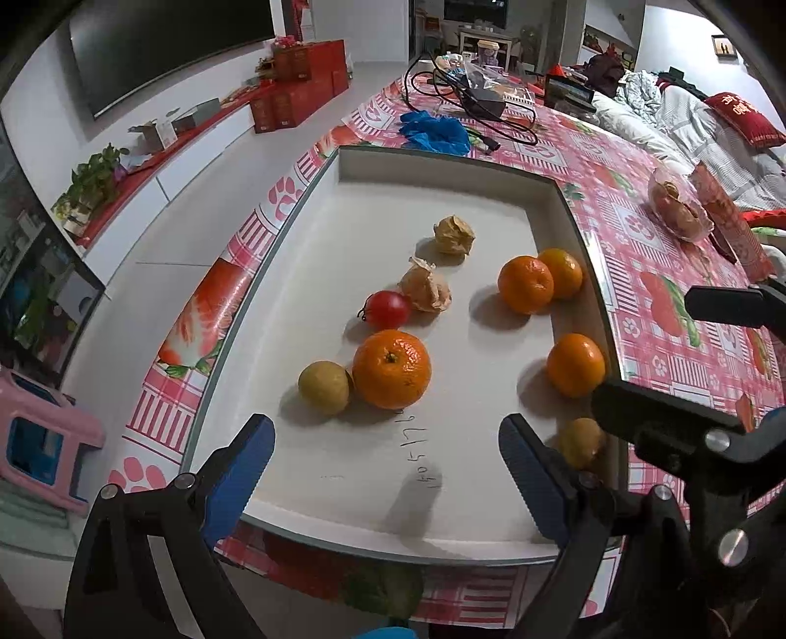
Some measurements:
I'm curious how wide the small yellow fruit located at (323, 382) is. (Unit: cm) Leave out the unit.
2.6
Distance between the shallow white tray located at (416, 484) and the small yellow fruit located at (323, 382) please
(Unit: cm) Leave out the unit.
6.7
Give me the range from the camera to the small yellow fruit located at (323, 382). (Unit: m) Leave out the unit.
0.136
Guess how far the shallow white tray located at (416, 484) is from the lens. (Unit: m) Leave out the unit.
0.134
